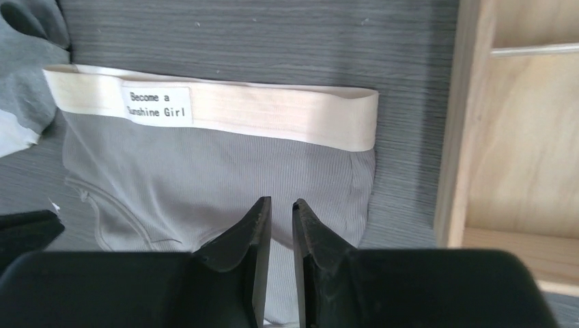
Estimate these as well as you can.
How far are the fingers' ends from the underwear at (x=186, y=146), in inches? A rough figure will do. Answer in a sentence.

The Euclidean distance from the gripper fingertips to the underwear at (x=186, y=146) is 5in.

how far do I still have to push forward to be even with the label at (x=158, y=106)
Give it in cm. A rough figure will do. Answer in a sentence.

Only counting the approach direction, the label at (x=158, y=106) is forward of the fingertip plane by 11cm.

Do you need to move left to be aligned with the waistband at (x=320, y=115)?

no

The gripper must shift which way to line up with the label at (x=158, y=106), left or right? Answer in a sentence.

Relative to my fingers, the label at (x=158, y=106) is on my left.

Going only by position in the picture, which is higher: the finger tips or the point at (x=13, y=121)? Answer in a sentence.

The point at (x=13, y=121) is higher in the picture.

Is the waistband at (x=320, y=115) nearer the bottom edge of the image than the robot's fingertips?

No.

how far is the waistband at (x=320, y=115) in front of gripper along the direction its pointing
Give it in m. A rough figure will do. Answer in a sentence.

The axial distance from the jaws to the waistband at (x=320, y=115) is 0.07m.

